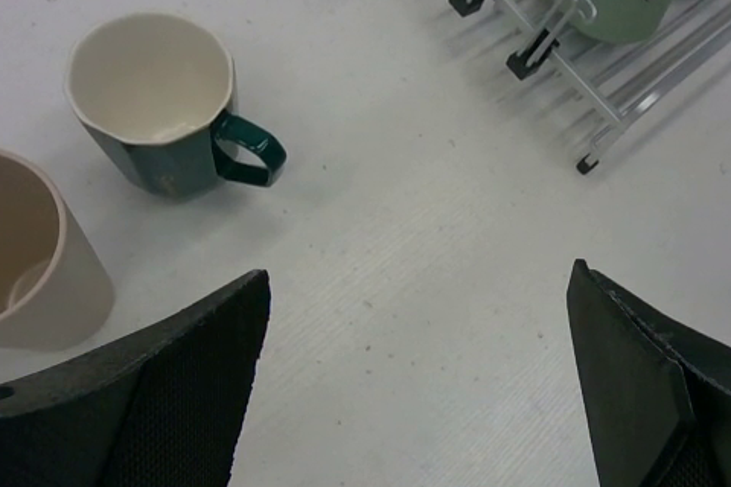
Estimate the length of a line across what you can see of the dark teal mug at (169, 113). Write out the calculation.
True span ≈ 11.0 cm
Edge pixels: (116, 20), (211, 186)
Span in pixels = √((211 - 116)² + (186 - 20)²) = 191 px
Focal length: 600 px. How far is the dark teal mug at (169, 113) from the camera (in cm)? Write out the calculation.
Distance from the camera = focal length × true span / span in pixels = 600 × 11.0 / 191 = 34.6 cm
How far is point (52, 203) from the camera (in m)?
0.279
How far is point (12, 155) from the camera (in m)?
0.265
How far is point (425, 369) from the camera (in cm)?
40.1
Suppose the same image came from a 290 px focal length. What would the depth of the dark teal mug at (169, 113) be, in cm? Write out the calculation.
Distance from the camera = focal length × true span / span in pixels = 290 × 11.0 / 191 = 16.7 cm
